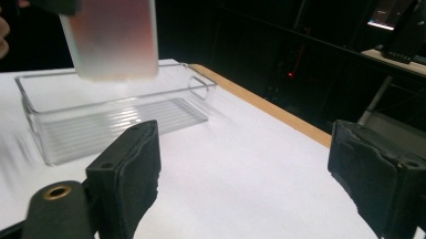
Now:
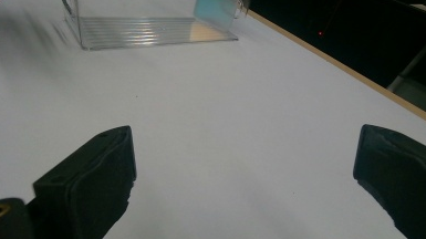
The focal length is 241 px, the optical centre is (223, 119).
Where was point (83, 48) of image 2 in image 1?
[47, 164]
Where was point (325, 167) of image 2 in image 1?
out of view
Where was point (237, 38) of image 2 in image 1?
[207, 118]
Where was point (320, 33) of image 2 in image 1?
[290, 74]
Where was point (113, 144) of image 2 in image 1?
on the gripper
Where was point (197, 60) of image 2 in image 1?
[166, 155]
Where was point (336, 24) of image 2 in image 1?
[303, 66]
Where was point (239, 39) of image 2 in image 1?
[209, 119]
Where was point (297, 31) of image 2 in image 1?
[267, 76]
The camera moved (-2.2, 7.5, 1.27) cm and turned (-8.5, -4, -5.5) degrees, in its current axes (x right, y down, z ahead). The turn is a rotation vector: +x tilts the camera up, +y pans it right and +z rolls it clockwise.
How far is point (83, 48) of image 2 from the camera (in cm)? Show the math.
In image 1: (47, 164)
Lens distortion: small
Corrected for the turn = (47, 164) rotated by (8.5, 4, 5.5) degrees = (72, 111)
Disparity in y = 111 - 48 = 63 px
Pixels from centre = 111 - 119 = -8 px
Depth = (focal length · move down - pixels from centre · move ahead) / disparity = (241 · 7.5 - (-8) · 1.27) / 63 = (1807.5 - (-10.16)) / 63 = 1817.66 / 63 = 28.9 cm
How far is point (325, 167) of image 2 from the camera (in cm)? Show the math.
In image 1: out of view, so can't triangulate
Depth ≈ 23.7 cm
